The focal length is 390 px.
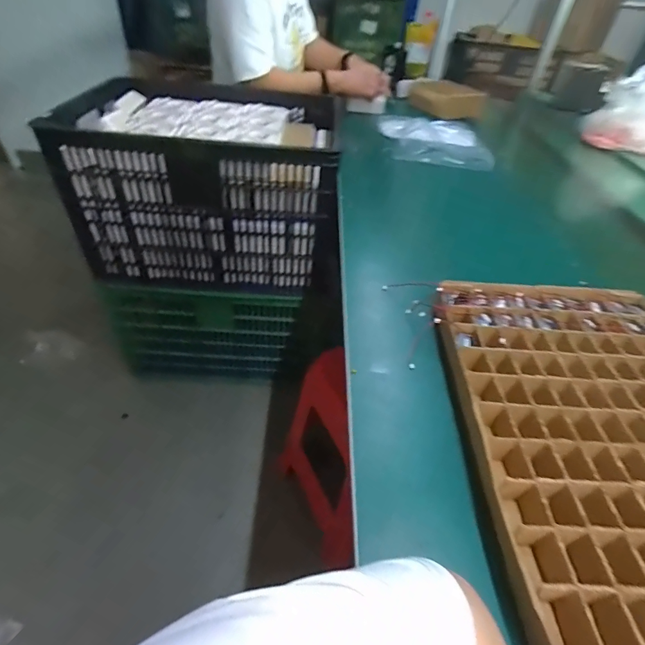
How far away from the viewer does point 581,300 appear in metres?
0.54

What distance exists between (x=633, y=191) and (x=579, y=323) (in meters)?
0.79

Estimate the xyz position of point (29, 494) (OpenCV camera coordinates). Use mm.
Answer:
(-775, 455, 1024)

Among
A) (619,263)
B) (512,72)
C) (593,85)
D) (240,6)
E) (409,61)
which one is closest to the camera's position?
(619,263)

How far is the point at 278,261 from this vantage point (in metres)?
1.00

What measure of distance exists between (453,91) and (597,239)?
2.282 feet

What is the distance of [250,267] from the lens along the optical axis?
1014 mm

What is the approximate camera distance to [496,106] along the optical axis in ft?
5.97

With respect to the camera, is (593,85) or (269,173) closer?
(269,173)

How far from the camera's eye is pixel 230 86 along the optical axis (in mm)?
1106

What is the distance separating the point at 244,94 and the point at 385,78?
0.43m

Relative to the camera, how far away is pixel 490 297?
53.0 centimetres

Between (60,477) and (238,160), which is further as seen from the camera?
(60,477)

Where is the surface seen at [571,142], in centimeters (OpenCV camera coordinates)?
(77.9, -56.2, 121.0)

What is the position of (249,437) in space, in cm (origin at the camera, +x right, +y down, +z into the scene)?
(-22.7, 35.9, 120.3)

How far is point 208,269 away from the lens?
101.9cm

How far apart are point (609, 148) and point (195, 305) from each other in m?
1.32

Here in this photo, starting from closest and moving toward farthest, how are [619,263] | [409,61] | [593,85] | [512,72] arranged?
[619,263] → [593,85] → [409,61] → [512,72]

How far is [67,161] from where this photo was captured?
76.8cm

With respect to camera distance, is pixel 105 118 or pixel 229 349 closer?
pixel 105 118

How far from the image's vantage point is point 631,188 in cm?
102.1

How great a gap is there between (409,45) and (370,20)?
30.73 inches

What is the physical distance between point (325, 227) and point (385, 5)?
1.86 m
